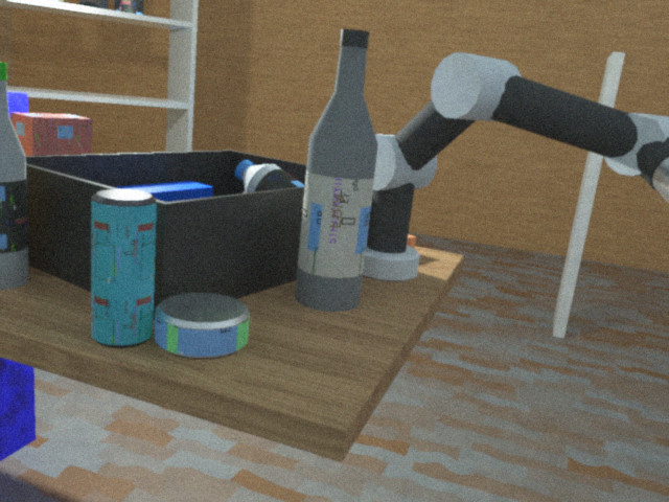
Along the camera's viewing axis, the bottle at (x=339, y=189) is 64.8 centimetres out.
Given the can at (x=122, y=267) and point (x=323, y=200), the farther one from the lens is point (x=323, y=200).
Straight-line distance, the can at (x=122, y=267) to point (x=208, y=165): 52.1 centimetres.
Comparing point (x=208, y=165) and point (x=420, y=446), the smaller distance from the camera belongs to point (x=208, y=165).
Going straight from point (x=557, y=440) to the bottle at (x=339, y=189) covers 135.8 centimetres.
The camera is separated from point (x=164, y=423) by 158.4 centimetres.
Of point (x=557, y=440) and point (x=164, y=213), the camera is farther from point (x=557, y=440).
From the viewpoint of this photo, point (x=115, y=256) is 51.3 centimetres away.
